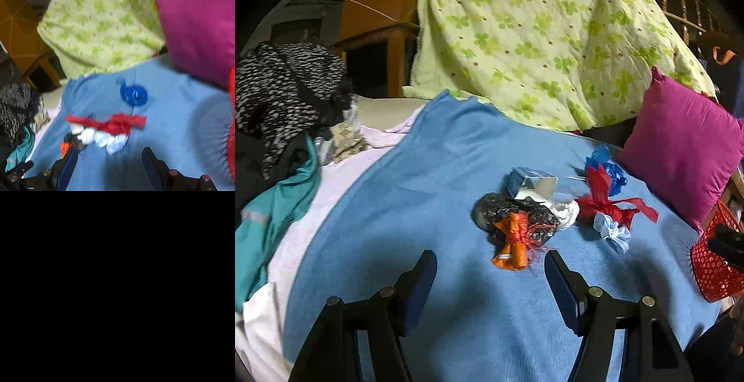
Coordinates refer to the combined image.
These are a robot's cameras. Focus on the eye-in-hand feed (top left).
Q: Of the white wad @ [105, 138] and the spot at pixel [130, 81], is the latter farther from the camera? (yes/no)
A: yes
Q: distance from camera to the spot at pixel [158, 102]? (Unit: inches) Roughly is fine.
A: Estimated at 13 in.
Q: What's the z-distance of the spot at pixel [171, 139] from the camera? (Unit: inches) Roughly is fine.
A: 9 in.
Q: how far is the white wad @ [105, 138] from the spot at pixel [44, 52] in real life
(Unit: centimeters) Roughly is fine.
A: Best guess: 108 cm.
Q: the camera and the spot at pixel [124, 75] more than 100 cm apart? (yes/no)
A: no
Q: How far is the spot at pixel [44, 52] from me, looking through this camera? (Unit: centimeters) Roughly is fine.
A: Looks like 95 cm.
